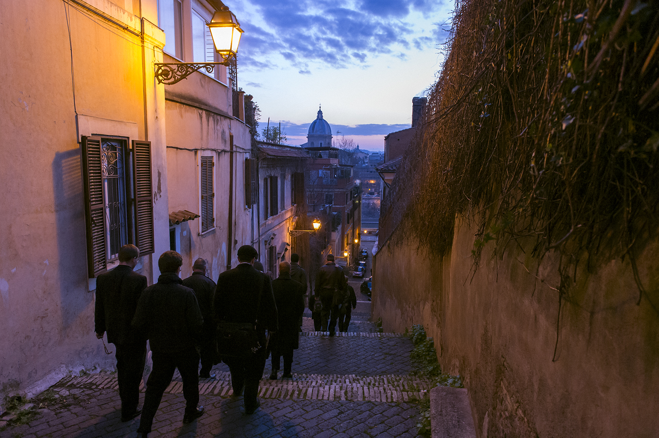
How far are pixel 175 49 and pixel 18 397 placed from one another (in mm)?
6919

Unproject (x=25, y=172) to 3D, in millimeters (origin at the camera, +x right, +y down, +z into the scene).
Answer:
(-2998, -455, 4332)

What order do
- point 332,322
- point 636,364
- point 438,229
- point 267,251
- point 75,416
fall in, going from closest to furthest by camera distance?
point 636,364 → point 75,416 → point 438,229 → point 332,322 → point 267,251

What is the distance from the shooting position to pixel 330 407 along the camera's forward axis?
4.39m

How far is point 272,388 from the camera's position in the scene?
16.0 feet

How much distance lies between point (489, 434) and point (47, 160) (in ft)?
16.0

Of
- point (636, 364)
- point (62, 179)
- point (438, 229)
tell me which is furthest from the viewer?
point (438, 229)

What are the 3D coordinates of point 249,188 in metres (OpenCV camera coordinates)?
(-2.61, -1.01, 14.34)

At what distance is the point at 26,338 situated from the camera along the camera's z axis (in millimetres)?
4297

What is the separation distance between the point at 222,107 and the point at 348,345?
6986 mm

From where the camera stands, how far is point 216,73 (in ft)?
36.0

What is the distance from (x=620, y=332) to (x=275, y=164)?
18.9 meters

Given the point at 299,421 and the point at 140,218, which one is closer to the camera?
the point at 299,421

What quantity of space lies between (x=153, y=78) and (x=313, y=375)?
5260 mm

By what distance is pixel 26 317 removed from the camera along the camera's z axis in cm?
431

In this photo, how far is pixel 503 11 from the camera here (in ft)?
8.60

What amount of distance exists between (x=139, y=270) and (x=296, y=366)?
9.18 feet

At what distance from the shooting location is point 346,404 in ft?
14.7

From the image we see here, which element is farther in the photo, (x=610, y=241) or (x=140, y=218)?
(x=140, y=218)

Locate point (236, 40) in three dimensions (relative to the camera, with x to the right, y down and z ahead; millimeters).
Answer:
(-1426, -2738, 6711)

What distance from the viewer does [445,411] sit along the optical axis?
12.1 ft

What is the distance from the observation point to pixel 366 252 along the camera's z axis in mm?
44188
